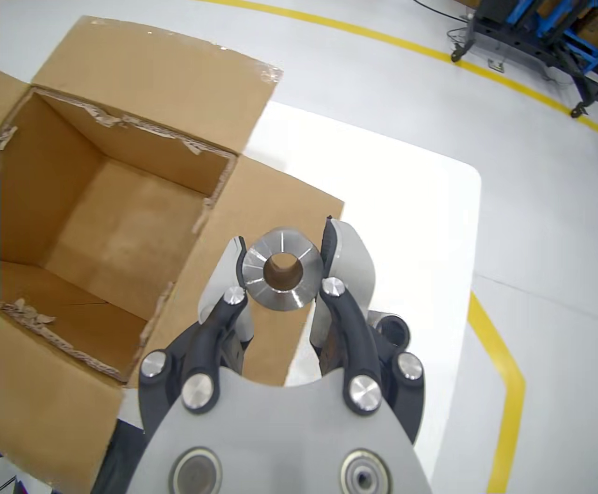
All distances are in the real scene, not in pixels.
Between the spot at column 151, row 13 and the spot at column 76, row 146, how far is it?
Around 1.927 m.

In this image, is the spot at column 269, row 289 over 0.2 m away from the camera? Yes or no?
No.

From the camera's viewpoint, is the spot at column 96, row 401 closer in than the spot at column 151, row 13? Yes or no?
Yes.

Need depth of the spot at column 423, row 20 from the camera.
Around 1.462 m.

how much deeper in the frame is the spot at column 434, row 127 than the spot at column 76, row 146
Around 0.867 m.

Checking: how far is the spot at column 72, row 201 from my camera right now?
Around 0.361 m.

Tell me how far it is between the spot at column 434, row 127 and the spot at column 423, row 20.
Around 0.986 m.

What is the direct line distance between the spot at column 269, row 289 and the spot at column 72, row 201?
Around 0.452 m.

